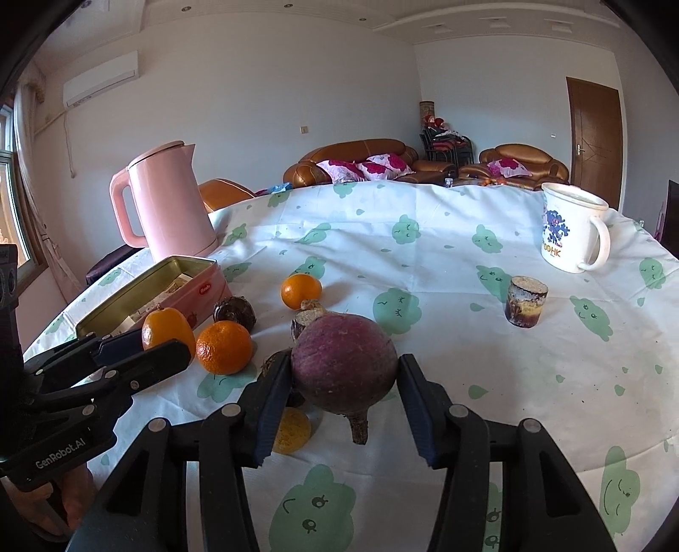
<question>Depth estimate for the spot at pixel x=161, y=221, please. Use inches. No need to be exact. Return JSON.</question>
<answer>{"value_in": 14}</answer>
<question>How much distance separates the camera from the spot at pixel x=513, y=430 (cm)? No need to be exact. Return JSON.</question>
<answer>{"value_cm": 6}</answer>
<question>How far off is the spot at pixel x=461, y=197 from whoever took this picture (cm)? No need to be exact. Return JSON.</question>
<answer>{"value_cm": 36}</answer>
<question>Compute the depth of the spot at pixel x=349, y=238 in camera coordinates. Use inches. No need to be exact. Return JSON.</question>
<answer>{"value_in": 15}</answer>
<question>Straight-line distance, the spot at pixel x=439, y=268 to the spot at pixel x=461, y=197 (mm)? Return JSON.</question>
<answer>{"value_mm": 164}</answer>
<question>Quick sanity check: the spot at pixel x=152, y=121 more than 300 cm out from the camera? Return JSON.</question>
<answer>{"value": false}</answer>
